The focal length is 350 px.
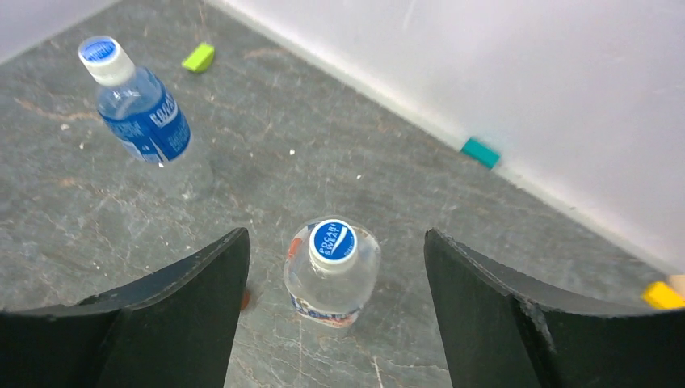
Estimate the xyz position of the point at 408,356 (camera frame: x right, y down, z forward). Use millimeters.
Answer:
(70, 168, 362)

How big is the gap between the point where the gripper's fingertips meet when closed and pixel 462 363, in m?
0.07

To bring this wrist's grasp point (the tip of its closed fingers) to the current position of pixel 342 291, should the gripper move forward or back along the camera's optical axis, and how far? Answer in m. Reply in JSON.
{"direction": "forward", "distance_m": 0.084}

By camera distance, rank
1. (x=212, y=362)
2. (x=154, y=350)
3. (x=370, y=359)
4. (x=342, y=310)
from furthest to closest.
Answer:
(x=370, y=359) > (x=342, y=310) > (x=212, y=362) > (x=154, y=350)

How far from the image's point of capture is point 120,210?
1.406 ft

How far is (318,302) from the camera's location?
0.24m

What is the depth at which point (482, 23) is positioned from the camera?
379mm

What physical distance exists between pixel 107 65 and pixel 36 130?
32.9 cm

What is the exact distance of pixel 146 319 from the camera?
7.0 cm

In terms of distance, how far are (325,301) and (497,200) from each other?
0.31 m

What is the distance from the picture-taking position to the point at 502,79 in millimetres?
410

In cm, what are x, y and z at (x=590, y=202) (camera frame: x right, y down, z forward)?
(32.1, 0.9, 44.6)

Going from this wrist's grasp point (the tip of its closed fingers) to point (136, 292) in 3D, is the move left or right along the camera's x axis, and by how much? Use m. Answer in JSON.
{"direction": "left", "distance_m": 0.045}

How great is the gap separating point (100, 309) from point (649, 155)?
0.48m

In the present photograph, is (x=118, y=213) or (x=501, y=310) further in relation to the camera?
(x=118, y=213)

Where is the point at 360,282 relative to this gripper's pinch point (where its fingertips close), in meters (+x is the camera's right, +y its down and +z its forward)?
(0.015, 0.042, 0.084)

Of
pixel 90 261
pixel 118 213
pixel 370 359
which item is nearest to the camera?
pixel 370 359

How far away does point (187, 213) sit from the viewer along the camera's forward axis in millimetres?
429

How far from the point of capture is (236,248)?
128 millimetres

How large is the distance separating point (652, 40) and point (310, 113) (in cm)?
37.8

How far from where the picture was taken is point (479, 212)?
44.5cm

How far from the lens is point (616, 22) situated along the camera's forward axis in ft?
1.00

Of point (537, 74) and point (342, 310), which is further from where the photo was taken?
point (537, 74)

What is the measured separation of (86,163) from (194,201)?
16.2 cm

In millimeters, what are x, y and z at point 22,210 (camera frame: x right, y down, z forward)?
(-390, 19, 424)

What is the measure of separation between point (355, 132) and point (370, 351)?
0.28m

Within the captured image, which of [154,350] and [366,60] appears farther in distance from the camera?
[366,60]
